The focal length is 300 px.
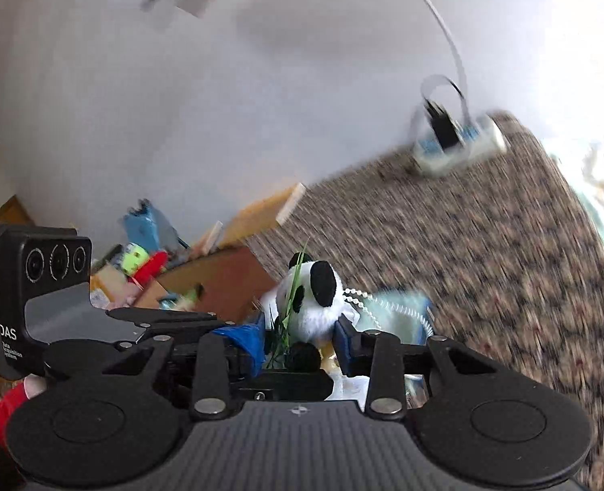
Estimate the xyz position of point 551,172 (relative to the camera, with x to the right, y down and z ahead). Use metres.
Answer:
(0.367, -0.107, 0.315)

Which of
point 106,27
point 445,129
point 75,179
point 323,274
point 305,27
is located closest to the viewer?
point 323,274

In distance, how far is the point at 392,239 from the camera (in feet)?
1.427

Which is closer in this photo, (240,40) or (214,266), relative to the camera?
(214,266)

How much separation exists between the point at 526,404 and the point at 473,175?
1.571 feet

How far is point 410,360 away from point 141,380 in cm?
7.8

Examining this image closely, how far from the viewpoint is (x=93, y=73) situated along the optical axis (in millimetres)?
797

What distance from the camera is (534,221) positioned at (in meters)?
0.283

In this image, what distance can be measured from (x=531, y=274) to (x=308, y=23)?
66.4 cm

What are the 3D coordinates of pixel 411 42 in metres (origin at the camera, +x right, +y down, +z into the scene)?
(0.241, -0.443, 0.511)

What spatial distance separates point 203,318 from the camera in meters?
0.201

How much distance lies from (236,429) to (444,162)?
20.66 inches

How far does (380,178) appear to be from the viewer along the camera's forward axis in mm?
629

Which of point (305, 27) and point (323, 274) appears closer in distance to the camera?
point (323, 274)

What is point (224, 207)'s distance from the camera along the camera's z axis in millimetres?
1019

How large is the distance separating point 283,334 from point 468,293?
0.774ft

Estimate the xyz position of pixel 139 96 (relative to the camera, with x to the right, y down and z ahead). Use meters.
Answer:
(-0.553, -0.510, 0.817)

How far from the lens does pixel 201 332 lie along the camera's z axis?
18.0 centimetres

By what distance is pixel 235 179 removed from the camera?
0.929 m

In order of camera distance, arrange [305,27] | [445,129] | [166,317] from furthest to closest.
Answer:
[305,27] > [445,129] > [166,317]

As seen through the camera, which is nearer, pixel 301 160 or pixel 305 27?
pixel 305 27

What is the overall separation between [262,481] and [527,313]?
0.930 ft

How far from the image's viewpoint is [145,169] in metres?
1.034
